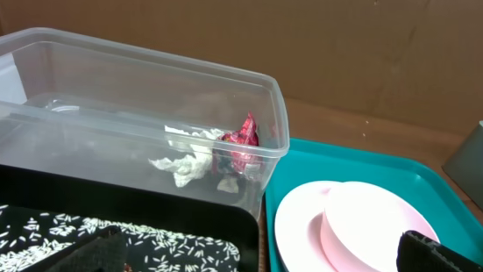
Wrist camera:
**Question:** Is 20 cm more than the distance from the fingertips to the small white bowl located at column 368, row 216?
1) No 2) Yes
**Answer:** 1

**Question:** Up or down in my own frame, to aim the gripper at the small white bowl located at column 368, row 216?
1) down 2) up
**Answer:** 1

